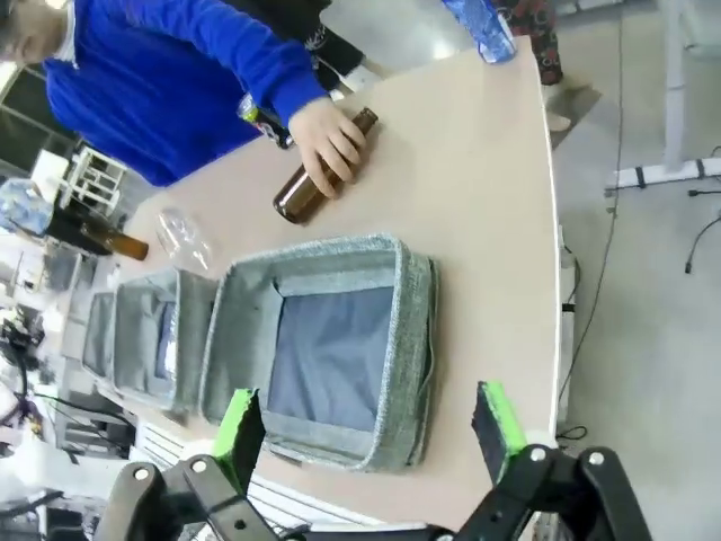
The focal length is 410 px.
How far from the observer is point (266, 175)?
703mm

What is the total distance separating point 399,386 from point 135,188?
4.767 metres

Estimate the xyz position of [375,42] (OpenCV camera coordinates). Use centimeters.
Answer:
(9.6, -143.9, 217.5)

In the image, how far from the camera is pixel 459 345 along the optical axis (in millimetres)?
386

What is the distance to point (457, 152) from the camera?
459 millimetres

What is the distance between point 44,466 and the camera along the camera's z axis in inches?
25.79

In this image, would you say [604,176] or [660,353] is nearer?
[660,353]

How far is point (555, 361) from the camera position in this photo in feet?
1.064

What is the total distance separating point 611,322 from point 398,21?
81.92 inches

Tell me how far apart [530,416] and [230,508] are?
12.14 inches

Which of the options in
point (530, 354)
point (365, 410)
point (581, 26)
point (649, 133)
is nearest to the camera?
point (530, 354)

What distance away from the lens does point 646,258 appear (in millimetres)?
986

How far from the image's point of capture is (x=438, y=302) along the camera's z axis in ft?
1.363

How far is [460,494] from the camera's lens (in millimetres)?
334

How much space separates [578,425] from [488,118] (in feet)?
3.034

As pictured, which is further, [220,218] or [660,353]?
[660,353]

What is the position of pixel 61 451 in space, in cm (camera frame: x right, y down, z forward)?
(-73.2, 42.1, 73.5)

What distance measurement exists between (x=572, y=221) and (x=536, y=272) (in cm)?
97.9

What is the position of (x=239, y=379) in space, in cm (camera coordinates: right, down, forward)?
(-16.6, 13.7, 53.1)

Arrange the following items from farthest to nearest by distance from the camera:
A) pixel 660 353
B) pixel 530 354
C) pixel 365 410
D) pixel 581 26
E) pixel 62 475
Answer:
pixel 581 26 → pixel 660 353 → pixel 62 475 → pixel 365 410 → pixel 530 354

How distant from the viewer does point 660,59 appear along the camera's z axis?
41.71 inches

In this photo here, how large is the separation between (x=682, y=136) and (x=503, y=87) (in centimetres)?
80.6

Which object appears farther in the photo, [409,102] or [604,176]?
[604,176]
